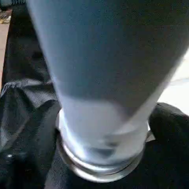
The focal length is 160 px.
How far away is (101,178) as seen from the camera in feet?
0.315

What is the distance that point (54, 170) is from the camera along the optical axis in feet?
0.431

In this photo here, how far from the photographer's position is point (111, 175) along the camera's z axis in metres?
0.097

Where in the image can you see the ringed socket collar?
(96, 167)

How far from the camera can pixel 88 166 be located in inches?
3.80

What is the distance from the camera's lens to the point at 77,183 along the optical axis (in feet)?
0.414

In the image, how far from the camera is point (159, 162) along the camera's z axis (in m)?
0.133
